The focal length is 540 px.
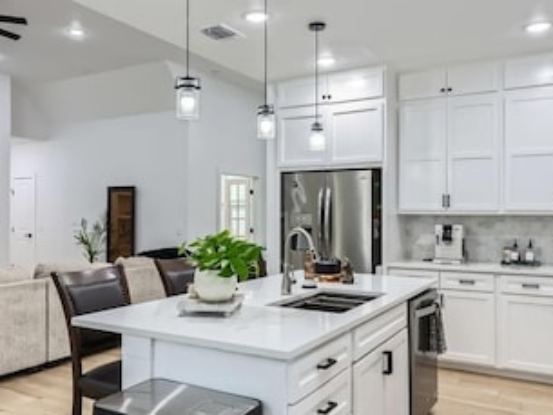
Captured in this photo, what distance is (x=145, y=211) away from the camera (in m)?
8.09

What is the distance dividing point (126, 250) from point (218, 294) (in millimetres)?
6123

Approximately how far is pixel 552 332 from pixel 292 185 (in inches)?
99.5

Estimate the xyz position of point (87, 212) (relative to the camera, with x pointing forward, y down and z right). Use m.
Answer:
(8.76, 0.08, -3.10)

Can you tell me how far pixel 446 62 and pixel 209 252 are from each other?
11.4 ft

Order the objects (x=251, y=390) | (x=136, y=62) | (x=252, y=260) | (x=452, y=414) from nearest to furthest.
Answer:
1. (x=251, y=390)
2. (x=252, y=260)
3. (x=452, y=414)
4. (x=136, y=62)

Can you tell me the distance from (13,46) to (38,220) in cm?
413

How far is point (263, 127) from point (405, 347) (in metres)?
1.71

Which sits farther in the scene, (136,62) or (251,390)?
(136,62)

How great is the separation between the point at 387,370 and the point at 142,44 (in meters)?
4.62

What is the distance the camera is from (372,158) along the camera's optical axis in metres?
5.08

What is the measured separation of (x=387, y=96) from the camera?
16.6ft

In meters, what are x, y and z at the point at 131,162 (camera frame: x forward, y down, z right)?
(8.29, -0.71, -2.25)

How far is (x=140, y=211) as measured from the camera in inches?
321

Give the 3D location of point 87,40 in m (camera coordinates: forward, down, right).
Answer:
(5.86, -1.84, -2.09)

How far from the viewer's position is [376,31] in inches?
163

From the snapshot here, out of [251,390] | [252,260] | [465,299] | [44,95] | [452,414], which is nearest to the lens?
[251,390]

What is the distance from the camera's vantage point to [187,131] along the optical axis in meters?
7.58

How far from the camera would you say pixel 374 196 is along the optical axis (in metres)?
5.07

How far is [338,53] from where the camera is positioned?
15.4ft

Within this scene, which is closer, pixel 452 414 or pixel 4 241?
pixel 452 414

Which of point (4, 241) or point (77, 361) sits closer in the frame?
point (77, 361)

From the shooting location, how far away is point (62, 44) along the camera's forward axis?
5.97 meters
